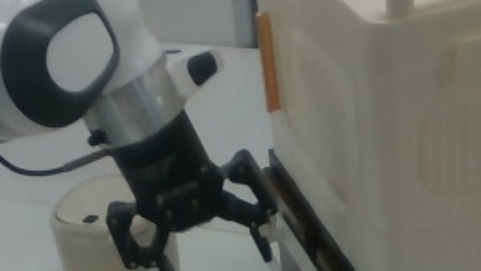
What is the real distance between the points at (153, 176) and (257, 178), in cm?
9.4
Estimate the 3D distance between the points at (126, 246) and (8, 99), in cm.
23.4
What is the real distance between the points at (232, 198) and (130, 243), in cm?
10.0
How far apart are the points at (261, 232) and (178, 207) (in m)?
0.08
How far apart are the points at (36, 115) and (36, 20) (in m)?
0.07
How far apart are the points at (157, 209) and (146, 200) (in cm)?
1.3
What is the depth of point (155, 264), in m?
0.99
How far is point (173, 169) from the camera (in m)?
0.91
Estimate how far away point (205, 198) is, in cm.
94.8
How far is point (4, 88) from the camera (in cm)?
77.2
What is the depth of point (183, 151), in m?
0.91
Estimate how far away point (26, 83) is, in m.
0.77
